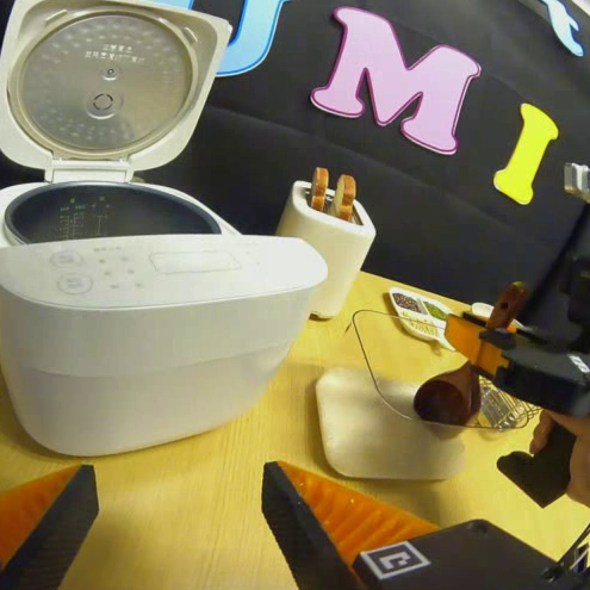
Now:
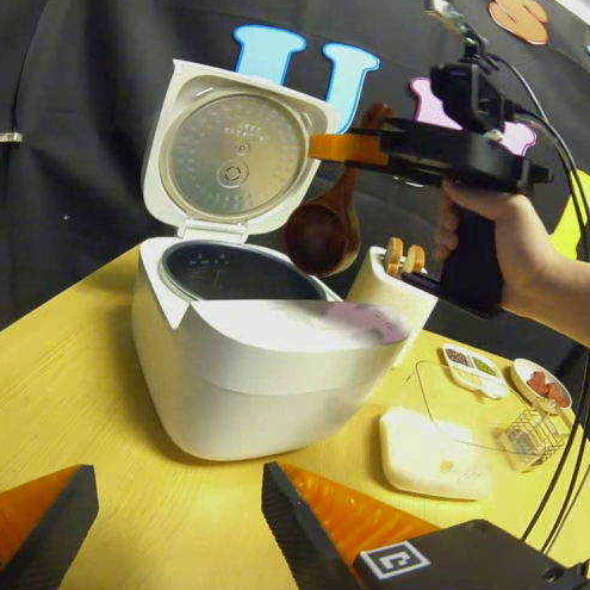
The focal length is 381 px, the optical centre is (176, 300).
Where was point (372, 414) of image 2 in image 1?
[306, 378]
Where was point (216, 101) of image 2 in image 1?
[72, 24]
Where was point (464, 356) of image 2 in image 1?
[414, 302]
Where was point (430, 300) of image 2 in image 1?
[367, 237]
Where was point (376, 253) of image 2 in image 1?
[300, 187]
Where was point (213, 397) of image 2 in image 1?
[38, 378]
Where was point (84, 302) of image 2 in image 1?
out of view
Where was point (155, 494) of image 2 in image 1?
hidden
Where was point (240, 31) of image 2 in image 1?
out of view
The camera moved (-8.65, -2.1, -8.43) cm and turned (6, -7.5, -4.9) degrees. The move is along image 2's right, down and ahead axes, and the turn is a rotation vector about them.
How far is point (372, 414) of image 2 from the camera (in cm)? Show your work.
In image 1: (306, 378)
Lens distortion: too large to triangulate
Depth by eye ≈ 47.4 cm
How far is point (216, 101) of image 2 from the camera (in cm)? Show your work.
In image 1: (72, 24)
Lens distortion: too large to triangulate
Depth by eye ≈ 39.9 cm
